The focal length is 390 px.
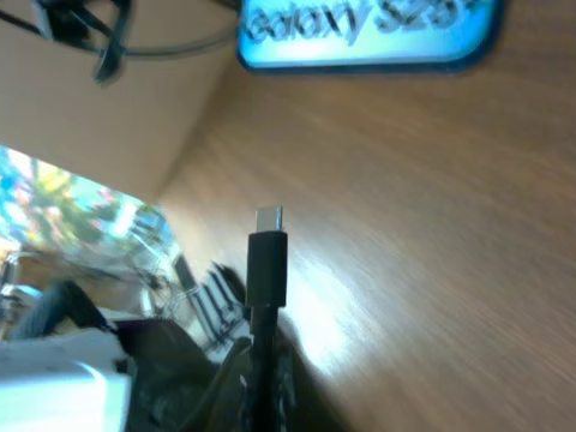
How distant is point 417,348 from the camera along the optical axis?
290mm

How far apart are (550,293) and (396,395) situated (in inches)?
4.94

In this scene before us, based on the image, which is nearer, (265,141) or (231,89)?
(265,141)

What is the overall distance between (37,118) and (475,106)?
66.5cm

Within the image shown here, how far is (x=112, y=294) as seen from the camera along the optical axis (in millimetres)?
2411

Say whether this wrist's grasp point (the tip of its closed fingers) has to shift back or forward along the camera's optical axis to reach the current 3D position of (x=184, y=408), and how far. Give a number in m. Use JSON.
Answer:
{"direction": "forward", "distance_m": 0.156}

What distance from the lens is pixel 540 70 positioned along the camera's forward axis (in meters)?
0.293

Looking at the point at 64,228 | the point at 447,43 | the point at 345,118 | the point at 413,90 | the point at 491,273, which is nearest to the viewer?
the point at 447,43

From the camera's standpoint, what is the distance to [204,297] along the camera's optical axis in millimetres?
487

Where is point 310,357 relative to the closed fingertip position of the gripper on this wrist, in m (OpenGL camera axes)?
(0.024, -0.095, -0.265)

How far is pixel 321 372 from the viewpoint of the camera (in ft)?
1.131

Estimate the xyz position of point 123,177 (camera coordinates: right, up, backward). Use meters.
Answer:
(-0.325, 0.077, -0.751)

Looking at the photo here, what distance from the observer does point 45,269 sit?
7.188 ft

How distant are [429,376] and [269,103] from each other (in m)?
0.423

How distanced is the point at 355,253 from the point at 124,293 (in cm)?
243.6

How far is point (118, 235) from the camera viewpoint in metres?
2.568

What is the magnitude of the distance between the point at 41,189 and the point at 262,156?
2249 mm

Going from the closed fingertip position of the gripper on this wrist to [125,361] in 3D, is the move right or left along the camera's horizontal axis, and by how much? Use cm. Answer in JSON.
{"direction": "left", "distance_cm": 10.0}

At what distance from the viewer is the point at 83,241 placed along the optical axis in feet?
8.092

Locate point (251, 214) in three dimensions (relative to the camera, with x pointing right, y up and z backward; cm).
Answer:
(-4.9, 0.3, -50.9)

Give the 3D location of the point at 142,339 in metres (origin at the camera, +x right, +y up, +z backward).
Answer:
(-0.107, -0.090, -0.279)

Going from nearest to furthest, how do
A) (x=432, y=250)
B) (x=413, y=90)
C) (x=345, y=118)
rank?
1. (x=432, y=250)
2. (x=413, y=90)
3. (x=345, y=118)

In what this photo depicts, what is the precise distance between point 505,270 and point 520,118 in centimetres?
11.5

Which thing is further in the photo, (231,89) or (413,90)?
(231,89)

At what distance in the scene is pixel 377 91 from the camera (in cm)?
41.3

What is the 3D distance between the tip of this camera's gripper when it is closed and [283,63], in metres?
0.082
